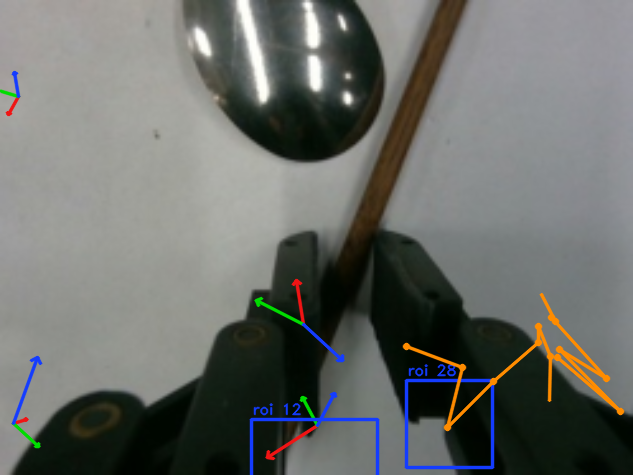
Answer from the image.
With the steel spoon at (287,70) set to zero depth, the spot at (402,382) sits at -2.3 cm.
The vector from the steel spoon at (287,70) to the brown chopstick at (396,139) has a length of 3.0 cm.
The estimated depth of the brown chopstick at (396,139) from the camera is 10.1 cm.
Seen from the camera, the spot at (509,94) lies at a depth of 10.0 cm.
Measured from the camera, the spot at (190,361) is 11.4 cm away.
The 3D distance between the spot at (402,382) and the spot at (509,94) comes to 7.0 cm.
